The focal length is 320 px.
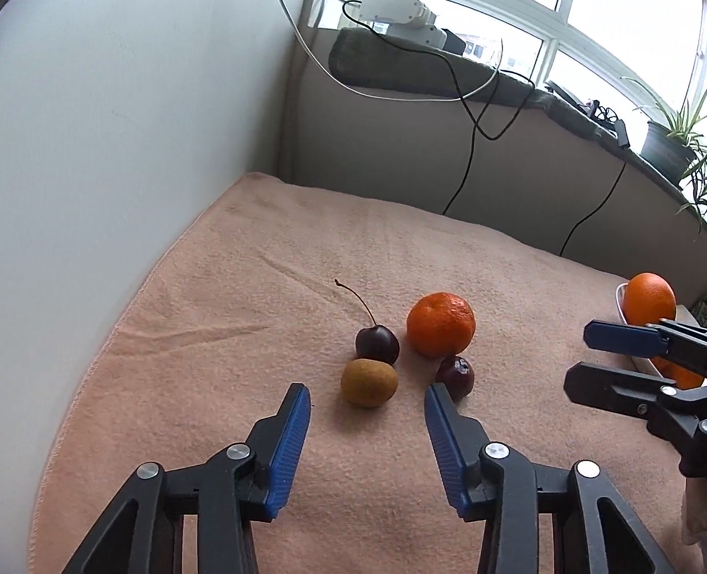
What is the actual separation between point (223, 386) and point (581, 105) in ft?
2.760

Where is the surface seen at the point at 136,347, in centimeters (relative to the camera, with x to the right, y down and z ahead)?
(-12.0, 3.1, 14.1)

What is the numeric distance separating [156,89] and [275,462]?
19.0 centimetres

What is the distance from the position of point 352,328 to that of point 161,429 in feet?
0.401

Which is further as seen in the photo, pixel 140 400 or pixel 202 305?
pixel 202 305

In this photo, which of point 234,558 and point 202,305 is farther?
point 202,305

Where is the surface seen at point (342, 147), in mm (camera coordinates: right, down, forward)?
(-17, -202, 426)

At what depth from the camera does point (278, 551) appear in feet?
0.292

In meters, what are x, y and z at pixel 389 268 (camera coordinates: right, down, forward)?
(0.028, -0.014, 0.241)

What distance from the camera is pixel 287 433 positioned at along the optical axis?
8.4 cm

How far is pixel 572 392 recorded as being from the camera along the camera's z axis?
10.3 cm

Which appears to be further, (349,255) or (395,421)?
(349,255)

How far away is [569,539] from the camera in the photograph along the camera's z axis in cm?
4.2

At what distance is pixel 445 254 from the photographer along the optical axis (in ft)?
0.891

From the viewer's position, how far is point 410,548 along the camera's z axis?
0.319ft

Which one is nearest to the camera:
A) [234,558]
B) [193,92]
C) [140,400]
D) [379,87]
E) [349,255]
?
[234,558]

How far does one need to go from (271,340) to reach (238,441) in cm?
6.2

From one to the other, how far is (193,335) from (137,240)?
0.069 metres

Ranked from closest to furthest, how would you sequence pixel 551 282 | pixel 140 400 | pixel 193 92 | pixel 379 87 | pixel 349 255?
pixel 140 400
pixel 193 92
pixel 349 255
pixel 551 282
pixel 379 87

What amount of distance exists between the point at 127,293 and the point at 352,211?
210mm

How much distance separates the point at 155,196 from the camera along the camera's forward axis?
16.5cm

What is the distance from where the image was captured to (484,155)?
403mm

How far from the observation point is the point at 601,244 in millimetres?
461
